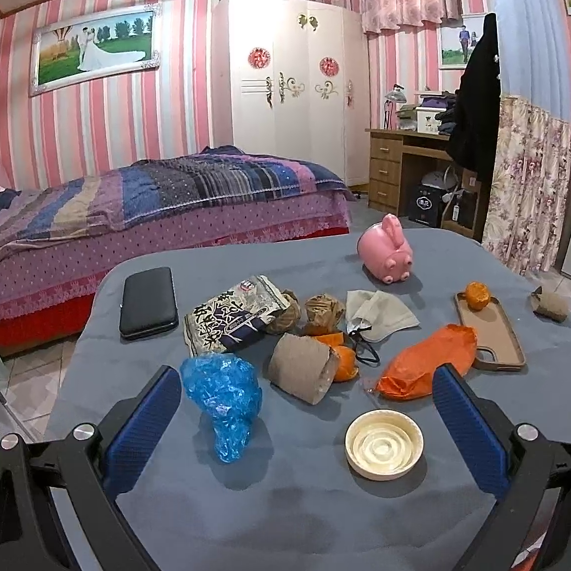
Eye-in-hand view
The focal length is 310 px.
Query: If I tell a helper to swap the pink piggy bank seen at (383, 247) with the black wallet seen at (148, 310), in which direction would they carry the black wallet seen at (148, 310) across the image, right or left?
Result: Right.
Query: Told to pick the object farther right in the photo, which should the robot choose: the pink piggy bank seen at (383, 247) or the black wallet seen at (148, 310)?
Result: The pink piggy bank.
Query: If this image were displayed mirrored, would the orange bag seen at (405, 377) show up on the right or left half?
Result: Left.
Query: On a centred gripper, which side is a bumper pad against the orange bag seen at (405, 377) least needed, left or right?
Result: Left.
